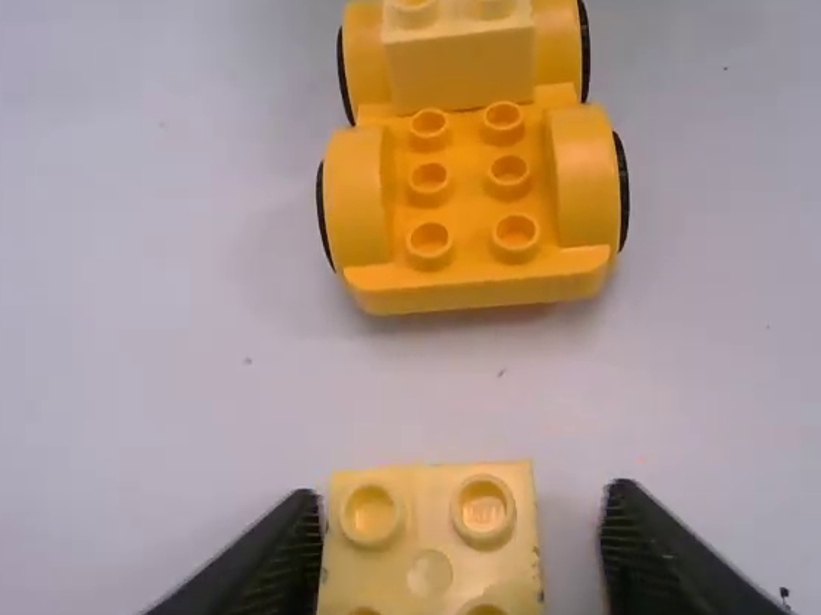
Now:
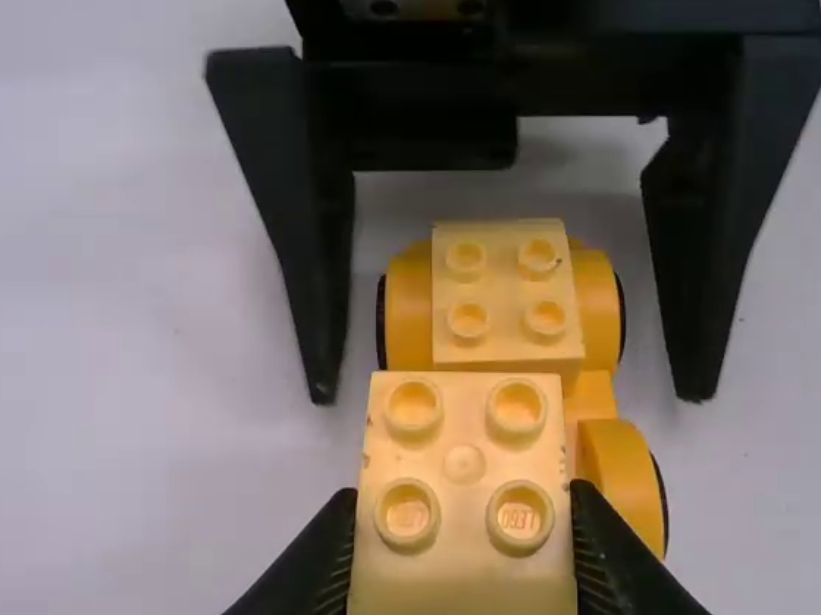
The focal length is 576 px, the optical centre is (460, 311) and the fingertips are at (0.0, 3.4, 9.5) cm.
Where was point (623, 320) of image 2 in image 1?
[585, 44]
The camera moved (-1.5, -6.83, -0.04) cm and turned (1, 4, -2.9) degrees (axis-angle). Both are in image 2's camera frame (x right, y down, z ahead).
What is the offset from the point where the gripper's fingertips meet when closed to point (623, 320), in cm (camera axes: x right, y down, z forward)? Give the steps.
Same point in image 1: (585, 44)
Lens distortion: small
With the camera's turn undone = (585, 44) rotated by (-1, -4, 2.9) degrees = (555, 65)
Disparity in y = 65 − 320 = -255 px
Pixels from centre = 65 − 311 = -246 px
Depth = (focal length × move down − pixels from centre × move ahead) ÷ disparity = (576 × (-6.83) − (-246) × (-0.04)) ÷ (-255) = (-3934.08 − 9.84) ÷ (-255) = -3943.92 ÷ (-255) = 15.5 cm
Right of the camera = (x − centre x) × depth ÷ focal length = (623 − 460) × 15.5 ÷ 576 = 4.4 cm
Down from the camera = (y − centre y) × depth ÷ focal length = (320 − 311) × 15.5 ÷ 576 = 0.2 cm
From the fingertips = (right, down, depth) − fingertips = (4.4, 0.2, 15.5) − (0.0, 3.4, 9.5) = (4.4, -3.2, 6.0) cm
Is that point where the fingertips would close? no
